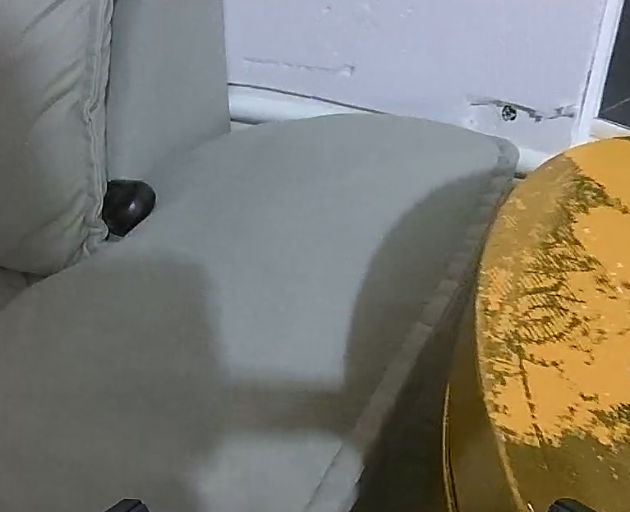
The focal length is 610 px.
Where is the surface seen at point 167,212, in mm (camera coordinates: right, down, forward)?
(-100, -31, 408)

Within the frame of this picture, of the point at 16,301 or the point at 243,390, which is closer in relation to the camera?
the point at 243,390

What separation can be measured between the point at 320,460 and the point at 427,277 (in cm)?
12.9

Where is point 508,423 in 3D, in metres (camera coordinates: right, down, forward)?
(0.054, 0.046, 0.160)

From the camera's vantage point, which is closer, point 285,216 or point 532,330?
point 532,330

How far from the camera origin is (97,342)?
1.007 feet

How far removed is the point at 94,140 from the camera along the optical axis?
0.408 meters

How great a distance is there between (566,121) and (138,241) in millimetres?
357

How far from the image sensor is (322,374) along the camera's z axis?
0.940 ft

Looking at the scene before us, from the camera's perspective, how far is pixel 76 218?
41.6 centimetres

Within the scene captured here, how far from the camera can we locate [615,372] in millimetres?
171

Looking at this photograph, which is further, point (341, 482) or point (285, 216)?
point (285, 216)

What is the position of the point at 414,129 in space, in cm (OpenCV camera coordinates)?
(7.6, -10.0, 46.9)

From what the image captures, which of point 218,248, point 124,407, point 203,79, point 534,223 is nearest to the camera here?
point 534,223

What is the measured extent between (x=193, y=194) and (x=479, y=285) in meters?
0.267

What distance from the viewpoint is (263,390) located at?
279mm

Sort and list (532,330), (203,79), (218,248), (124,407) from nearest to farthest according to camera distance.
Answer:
(532,330) < (124,407) < (218,248) < (203,79)

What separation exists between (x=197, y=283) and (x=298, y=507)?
0.147 m

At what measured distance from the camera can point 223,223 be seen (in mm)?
381

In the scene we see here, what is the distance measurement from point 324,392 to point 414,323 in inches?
2.51

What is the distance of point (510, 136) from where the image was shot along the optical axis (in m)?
0.512

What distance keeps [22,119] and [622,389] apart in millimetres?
400

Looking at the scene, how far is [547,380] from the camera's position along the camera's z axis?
16.9 centimetres
